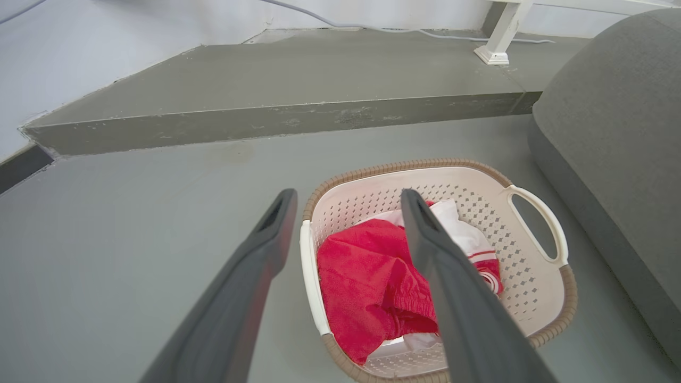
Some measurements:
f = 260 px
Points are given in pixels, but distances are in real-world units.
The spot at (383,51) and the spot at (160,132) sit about five hundred forty-two millimetres from each other.
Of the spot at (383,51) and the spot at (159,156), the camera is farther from the spot at (383,51).
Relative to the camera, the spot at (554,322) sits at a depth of two hundred fifty-six millimetres.
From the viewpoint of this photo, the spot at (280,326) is three hundred forty-six millimetres away.
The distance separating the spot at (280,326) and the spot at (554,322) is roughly three hundred fifteen millimetres.
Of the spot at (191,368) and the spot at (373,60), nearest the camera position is the spot at (191,368).
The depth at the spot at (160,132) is four hundred seventy-nine millimetres.
